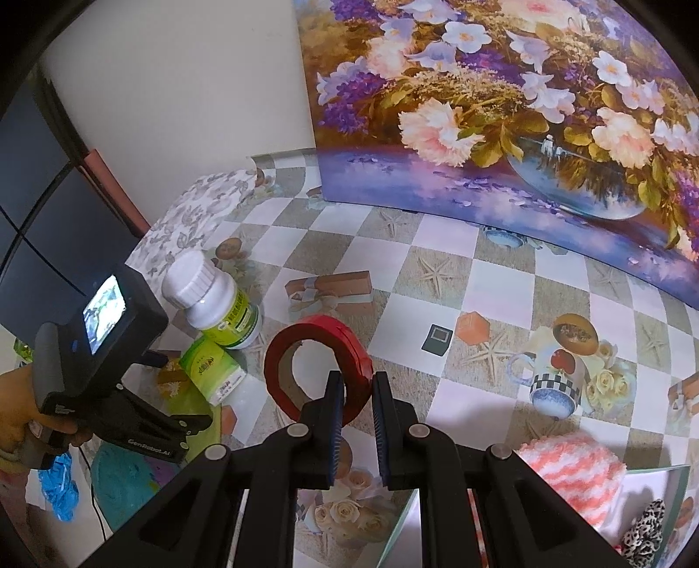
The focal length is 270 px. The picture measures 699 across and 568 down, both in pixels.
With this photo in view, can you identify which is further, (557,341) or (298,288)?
(298,288)

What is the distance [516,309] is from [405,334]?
104mm

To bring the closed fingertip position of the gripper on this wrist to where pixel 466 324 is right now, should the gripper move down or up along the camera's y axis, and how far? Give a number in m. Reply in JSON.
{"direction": "up", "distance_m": 0.022}

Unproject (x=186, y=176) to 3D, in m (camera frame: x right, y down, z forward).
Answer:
(-0.506, -0.394, 0.621)

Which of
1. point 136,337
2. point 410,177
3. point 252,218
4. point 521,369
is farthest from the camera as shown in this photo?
point 252,218

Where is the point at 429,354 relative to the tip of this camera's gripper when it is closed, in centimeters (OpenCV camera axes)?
(6.0, 0.1, 8.1)

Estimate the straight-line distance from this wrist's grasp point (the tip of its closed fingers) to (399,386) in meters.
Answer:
0.09

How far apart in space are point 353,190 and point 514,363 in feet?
0.87

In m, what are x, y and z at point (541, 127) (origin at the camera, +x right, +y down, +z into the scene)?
(0.173, -0.166, 0.160)

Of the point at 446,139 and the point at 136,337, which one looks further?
the point at 446,139

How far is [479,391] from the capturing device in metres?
0.18

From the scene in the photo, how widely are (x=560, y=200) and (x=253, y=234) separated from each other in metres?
0.38

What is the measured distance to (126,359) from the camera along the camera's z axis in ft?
0.34

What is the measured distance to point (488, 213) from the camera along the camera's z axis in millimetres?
251

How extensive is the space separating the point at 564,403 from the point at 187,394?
0.35 m

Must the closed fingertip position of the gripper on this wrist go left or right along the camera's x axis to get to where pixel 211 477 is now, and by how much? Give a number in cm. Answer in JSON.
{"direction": "left", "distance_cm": 4.0}

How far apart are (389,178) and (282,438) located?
286mm

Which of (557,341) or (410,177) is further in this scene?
(410,177)

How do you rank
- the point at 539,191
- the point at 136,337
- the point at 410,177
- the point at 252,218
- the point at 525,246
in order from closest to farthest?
the point at 136,337 < the point at 539,191 < the point at 525,246 < the point at 410,177 < the point at 252,218

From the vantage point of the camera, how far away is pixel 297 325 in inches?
4.84

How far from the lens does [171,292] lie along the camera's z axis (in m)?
0.18

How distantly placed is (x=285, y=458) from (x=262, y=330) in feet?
0.70

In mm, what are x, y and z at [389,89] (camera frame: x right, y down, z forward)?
(35, -222, 206)

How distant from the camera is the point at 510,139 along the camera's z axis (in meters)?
0.19

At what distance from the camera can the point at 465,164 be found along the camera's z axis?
228 mm

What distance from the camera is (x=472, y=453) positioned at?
0.07 metres

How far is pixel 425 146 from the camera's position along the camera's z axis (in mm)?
235
